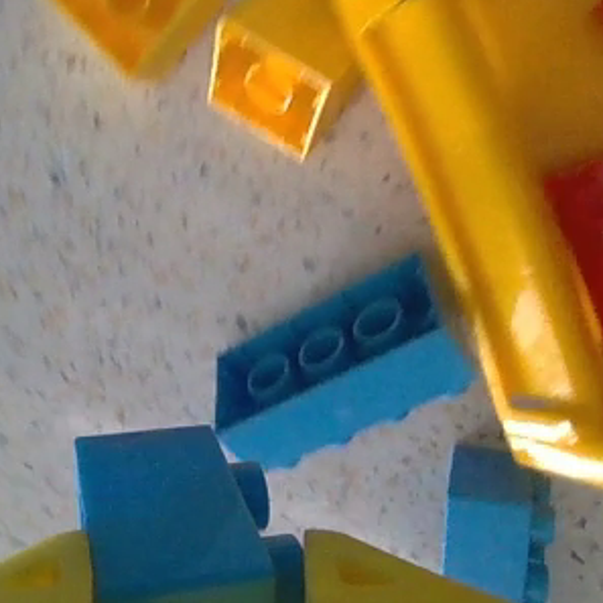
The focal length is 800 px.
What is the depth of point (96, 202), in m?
0.241
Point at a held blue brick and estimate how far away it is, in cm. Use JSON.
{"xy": [169, 506], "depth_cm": 9.3}
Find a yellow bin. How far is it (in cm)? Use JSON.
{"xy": [451, 175], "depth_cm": 16.7}
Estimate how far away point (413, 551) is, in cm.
22.6
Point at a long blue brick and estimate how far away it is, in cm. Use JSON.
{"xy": [340, 366], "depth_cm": 19.7}
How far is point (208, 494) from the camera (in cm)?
9.5
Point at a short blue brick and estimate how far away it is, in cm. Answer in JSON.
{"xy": [496, 520], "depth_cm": 18.7}
